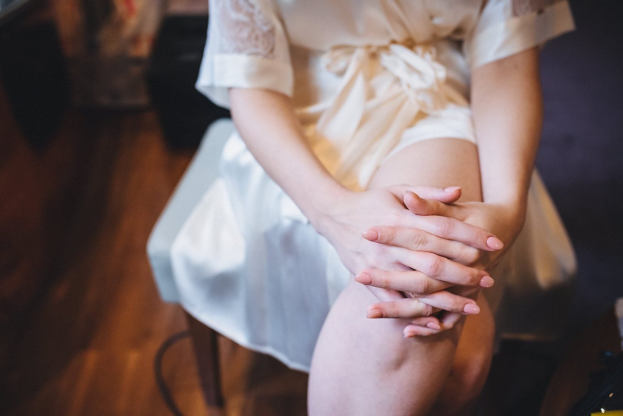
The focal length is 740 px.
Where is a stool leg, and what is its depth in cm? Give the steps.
Location: (207, 360)
Edges: (189, 314), (217, 407)
Apparent size = sqrt((217 - 189)^2 + (407 - 314)^2) = 97 px
Actual size ≈ 16.2 cm
Distance = focal length * actual size / apparent size = 740 * 16.2 / 97 = 123.6 cm
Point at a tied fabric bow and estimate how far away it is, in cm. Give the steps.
Location: (379, 102)
Edges: (329, 169), (423, 45)
Apparent size = sqrt((423 - 329)^2 + (169 - 45)^2) = 156 px
Actual size ≈ 22.0 cm
Distance = focal length * actual size / apparent size = 740 * 22.0 / 156 = 104.4 cm
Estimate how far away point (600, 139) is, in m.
1.735
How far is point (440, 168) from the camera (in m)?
0.964
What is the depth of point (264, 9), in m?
1.005
